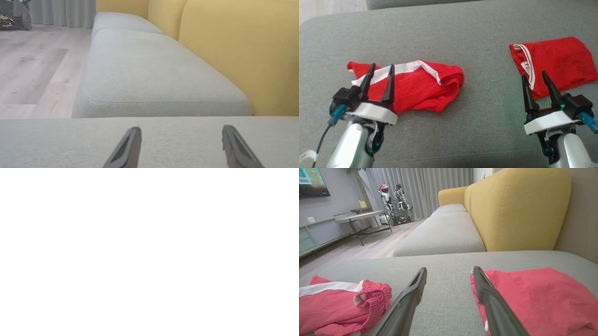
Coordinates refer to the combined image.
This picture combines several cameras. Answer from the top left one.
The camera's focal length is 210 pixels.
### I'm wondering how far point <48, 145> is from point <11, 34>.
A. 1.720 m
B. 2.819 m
B. 2.819 m

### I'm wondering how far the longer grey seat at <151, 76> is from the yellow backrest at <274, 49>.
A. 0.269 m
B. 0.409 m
B. 0.409 m

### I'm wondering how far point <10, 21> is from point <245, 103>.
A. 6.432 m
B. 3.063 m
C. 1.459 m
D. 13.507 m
B. 3.063 m

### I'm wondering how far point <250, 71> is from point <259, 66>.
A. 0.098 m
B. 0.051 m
B. 0.051 m

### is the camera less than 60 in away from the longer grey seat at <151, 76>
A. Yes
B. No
A. Yes

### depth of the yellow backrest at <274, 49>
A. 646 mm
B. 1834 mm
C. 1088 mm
A. 646 mm

